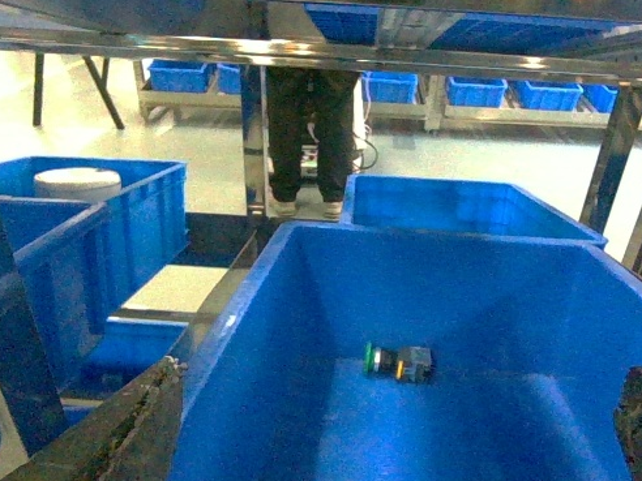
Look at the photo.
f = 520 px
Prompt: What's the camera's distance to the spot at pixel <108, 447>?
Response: 0.075 m

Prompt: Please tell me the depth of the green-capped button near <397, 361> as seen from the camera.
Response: 0.600 m

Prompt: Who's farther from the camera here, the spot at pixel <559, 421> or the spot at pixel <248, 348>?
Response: The spot at pixel <559, 421>

